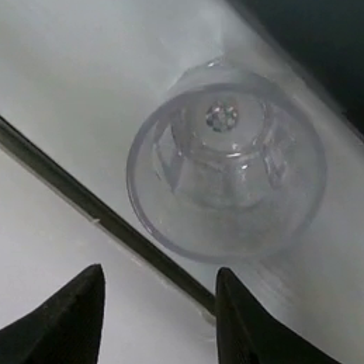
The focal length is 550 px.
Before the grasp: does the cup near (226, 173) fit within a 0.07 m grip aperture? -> No
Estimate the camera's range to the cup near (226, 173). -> Around 24.7 cm.
